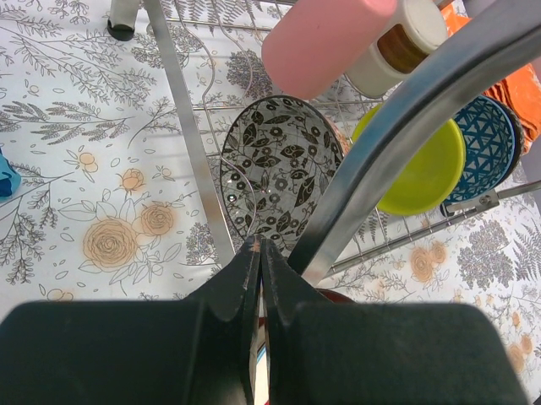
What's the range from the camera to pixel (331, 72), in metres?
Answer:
Pixel (331, 72) sits about 0.304m away.
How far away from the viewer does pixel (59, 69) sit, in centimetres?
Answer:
I'd estimate 27.3cm.
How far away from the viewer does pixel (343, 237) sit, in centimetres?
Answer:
Pixel (343, 237) sits about 11.2cm away.
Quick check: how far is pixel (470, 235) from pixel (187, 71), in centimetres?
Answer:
Approximately 45.5cm.
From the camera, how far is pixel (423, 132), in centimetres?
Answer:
8.7cm or so.
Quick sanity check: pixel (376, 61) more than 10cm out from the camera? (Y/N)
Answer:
Y
